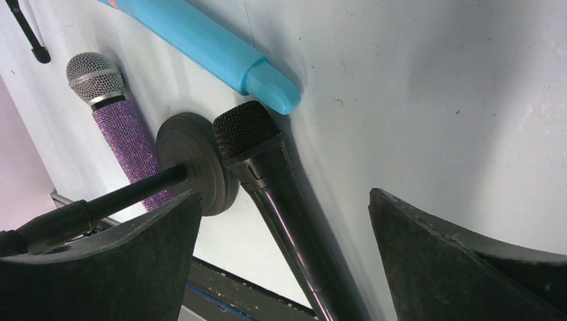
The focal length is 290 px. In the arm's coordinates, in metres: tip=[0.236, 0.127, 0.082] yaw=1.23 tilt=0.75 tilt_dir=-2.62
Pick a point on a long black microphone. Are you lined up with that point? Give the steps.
Long black microphone: at (251, 138)
Where the gripper would land, going straight down: (343, 152)
Gap right in the image ≈ -0.051 m
Gap up in the image ≈ 0.012 m
Image right, in the arm's axes = (cos(yaw), sin(yaw)) = (cos(1.23), sin(1.23)) = (0.334, 0.942)
Image up, in the arm's axes = (-sin(yaw), cos(yaw)) = (-0.942, 0.334)
Move = gap right × image right + gap up × image up = -0.051 × (0.334, 0.942) + 0.012 × (-0.942, 0.334) = (-0.028, -0.044) m
New position = tip + move = (0.236, 0.127) + (-0.028, -0.044) = (0.208, 0.083) m
Length of the move = √((-0.028)² + (-0.044)²) = 0.052 m
Lined up (within 0.02 m)? 0.052 ≥ 0.02, so no
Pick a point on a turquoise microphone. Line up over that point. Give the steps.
Turquoise microphone: at (239, 65)
Where the gripper would land, going straight down: (343, 152)
Gap right in the image ≈ -0.065 m
Gap up in the image ≈ 0.058 m
Image right, in the arm's axes = (cos(yaw), sin(yaw)) = (cos(1.23), sin(1.23)) = (0.334, 0.942)
Image up, in the arm's axes = (-sin(yaw), cos(yaw)) = (-0.942, 0.334)
Move = gap right × image right + gap up × image up = -0.065 × (0.334, 0.942) + 0.058 × (-0.942, 0.334) = (-0.076, -0.042) m
New position = tip + move = (0.236, 0.127) + (-0.076, -0.042) = (0.160, 0.085) m
Length of the move = √((-0.076)² + (-0.042)²) = 0.087 m
Lined up before the move (within 0.02 m)? 0.087 ≥ 0.02, so no
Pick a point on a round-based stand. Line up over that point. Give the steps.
Round-based stand: at (186, 142)
Where the gripper would land, going straight down: (343, 152)
Gap right in the image ≈ -0.153 m
Gap up in the image ≈ -0.019 m (as if seen from straight overhead; perspective puts the point's pixel above the landing spot)
Image right, in the arm's axes = (cos(yaw), sin(yaw)) = (cos(1.23), sin(1.23)) = (0.334, 0.942)
Image up, in the arm's axes = (-sin(yaw), cos(yaw)) = (-0.942, 0.334)
Move = gap right × image right + gap up × image up = -0.153 × (0.334, 0.942) + (-0.019) × (-0.942, 0.334) = (-0.033, -0.150) m
New position = tip + move = (0.236, 0.127) + (-0.033, -0.150) = (0.203, -0.023) m
Length of the move = √((-0.033)² + (-0.150)²) = 0.154 m
Lined up before the move (within 0.02 m)? 0.154 ≥ 0.02, so no
